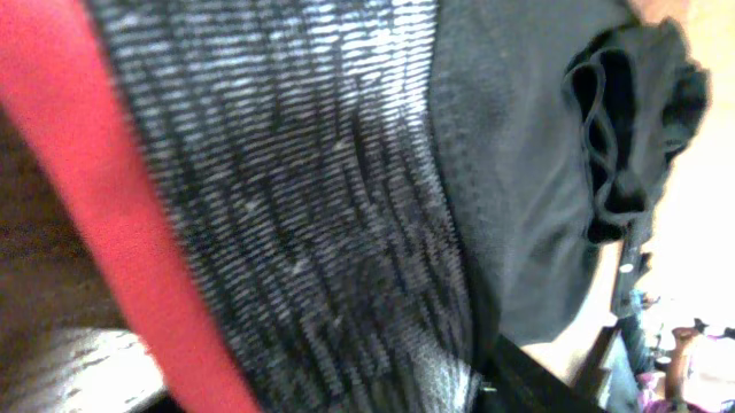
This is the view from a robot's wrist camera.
<question>Checking: how far is pixel x=565, y=277 from my camera right now, in m? Round it. Use a full sentence.</question>
<answer>Measured from the camera, pixel x=565, y=277 is 0.21 m away.</answer>
<question>Tell me the distance from the camera to pixel x=70, y=324. (Unit: m) Round it. Use a full sentence.</question>
<answer>Pixel x=70, y=324 lies at roughly 0.06 m from the camera.</answer>
<question>What is the distance between the camera and pixel x=521, y=266, in m? Round it. Use a full sentence.</question>
<answer>The camera sees pixel x=521, y=266 at a depth of 0.19 m.</answer>
<question>Which is nearer to the camera, would you say: pixel x=138, y=375 or pixel x=643, y=208? Use a full sentence.</question>
<answer>Of the two, pixel x=138, y=375 and pixel x=643, y=208, the one nearest the camera is pixel x=138, y=375.</answer>
<question>what is distance of pixel x=679, y=109 to the camera
(Unit: m) Round it. Use a full sentence.</question>
<answer>Pixel x=679, y=109 sits 0.56 m from the camera.</answer>
<question>What distance separates pixel x=643, y=208 from pixel x=521, y=266, in m? Round it. Use a full sentence.</question>
<answer>The distance of pixel x=643, y=208 from pixel x=521, y=266 is about 0.13 m.</answer>
<question>please estimate depth for pixel x=278, y=327
(Unit: m) Round it. Use a full sentence.</question>
<answer>Pixel x=278, y=327 appears at a camera distance of 0.07 m.</answer>
<question>Between pixel x=565, y=277 and pixel x=138, y=375, how far is it, in m? Round it. Use a full sentence.</question>
<answer>The segment joining pixel x=138, y=375 and pixel x=565, y=277 has a length of 0.21 m.</answer>
